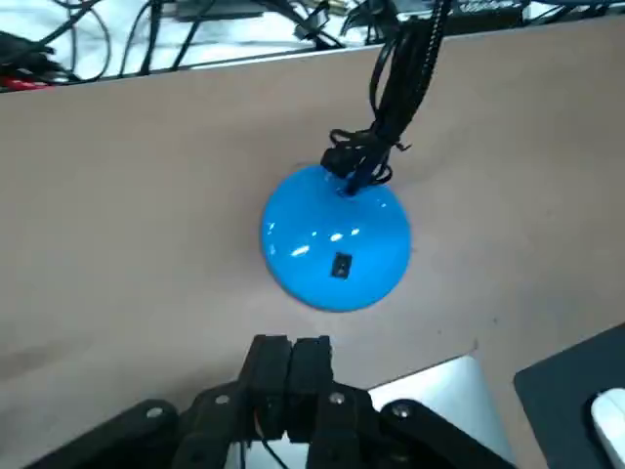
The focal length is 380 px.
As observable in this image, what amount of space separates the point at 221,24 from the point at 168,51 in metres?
0.066

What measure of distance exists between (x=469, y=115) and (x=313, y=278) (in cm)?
26.7

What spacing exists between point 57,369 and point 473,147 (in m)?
0.437

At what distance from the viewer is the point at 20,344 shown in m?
0.276

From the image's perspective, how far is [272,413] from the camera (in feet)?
0.364

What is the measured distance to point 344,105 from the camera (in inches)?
15.57

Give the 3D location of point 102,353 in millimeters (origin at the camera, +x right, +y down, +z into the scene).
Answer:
(-163, 87, 285)

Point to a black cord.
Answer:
(399, 79)

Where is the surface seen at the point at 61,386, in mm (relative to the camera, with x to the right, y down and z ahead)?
(-186, 108, 274)

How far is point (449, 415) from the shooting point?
31.8 cm

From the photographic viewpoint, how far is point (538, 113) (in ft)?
1.475

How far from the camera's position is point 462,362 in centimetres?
33.3

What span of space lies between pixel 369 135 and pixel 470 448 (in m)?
0.219

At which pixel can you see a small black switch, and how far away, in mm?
[340, 265], 306 mm

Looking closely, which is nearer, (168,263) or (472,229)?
(168,263)

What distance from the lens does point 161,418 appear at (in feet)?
0.308

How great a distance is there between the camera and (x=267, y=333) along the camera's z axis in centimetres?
31.4

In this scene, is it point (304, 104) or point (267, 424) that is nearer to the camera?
point (267, 424)

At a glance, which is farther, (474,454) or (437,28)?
(437,28)
